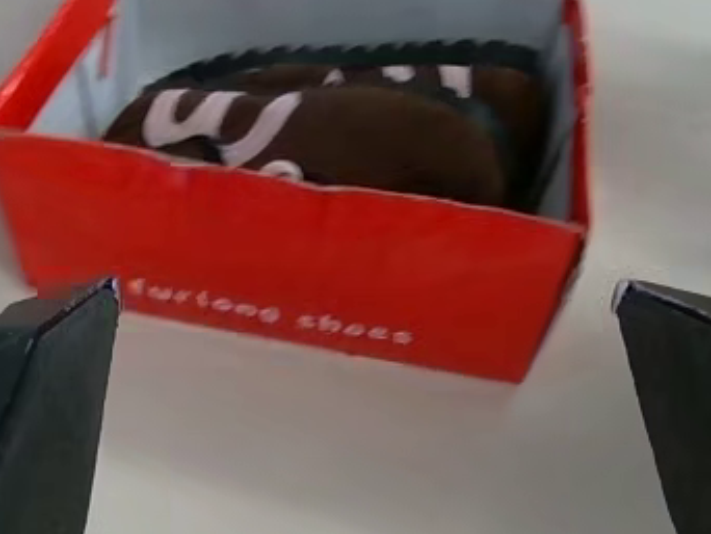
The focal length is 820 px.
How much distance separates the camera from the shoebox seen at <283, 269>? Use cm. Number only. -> 25.4
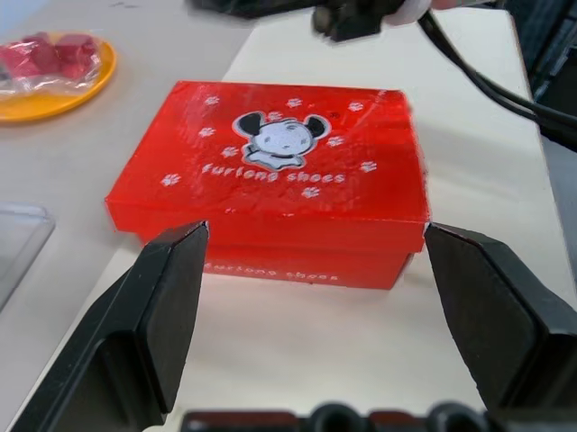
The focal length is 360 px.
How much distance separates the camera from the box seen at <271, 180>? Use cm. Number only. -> 22.7
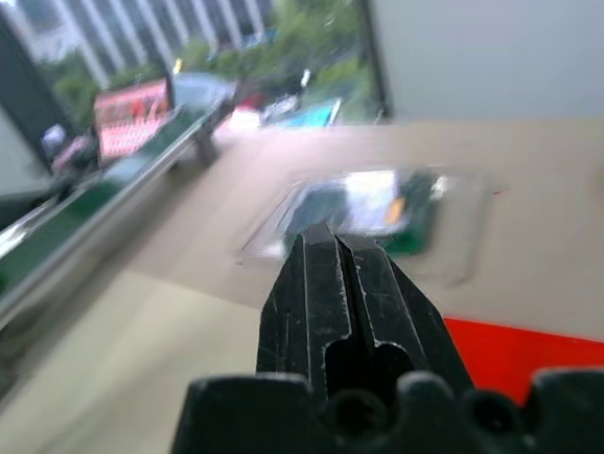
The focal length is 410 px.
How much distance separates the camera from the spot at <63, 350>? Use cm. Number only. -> 39.0
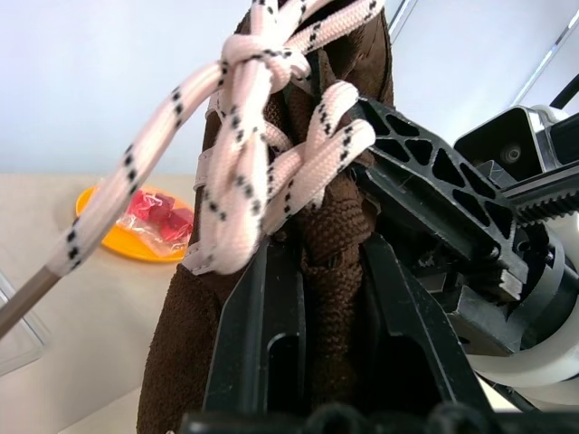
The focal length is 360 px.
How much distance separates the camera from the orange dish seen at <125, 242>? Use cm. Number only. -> 48.4
